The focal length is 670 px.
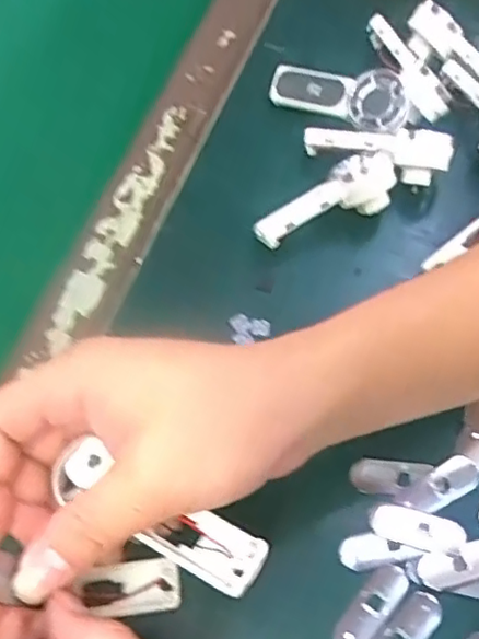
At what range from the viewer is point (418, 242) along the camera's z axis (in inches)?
17.10

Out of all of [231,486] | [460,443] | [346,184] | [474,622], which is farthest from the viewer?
[346,184]

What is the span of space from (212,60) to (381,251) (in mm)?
190

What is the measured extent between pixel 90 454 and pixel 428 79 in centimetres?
32.6

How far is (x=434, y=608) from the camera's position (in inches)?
12.53

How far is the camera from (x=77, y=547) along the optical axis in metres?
0.251

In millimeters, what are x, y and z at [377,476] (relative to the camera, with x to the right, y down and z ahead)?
(76, 86, 354)

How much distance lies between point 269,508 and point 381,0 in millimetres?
417

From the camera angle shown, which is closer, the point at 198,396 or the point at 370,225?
the point at 198,396

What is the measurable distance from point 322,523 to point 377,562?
0.116 ft

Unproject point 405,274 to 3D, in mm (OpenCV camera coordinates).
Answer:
(105, -28, 422)

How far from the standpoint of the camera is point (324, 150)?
0.450 m

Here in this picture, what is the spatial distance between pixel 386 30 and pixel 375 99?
2.66 inches

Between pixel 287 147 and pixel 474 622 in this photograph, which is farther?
pixel 287 147

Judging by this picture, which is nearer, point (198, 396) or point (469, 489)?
point (198, 396)

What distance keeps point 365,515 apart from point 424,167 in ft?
0.727

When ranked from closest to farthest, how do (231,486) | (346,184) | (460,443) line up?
(231,486)
(460,443)
(346,184)

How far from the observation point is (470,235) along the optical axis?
412 mm

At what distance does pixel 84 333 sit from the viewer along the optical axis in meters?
0.405

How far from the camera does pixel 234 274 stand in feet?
1.406

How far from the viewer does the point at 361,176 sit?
41.7 centimetres

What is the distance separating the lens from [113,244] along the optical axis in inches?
17.06

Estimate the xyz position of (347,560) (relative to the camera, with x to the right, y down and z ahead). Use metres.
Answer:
(0.056, 0.125, 0.332)
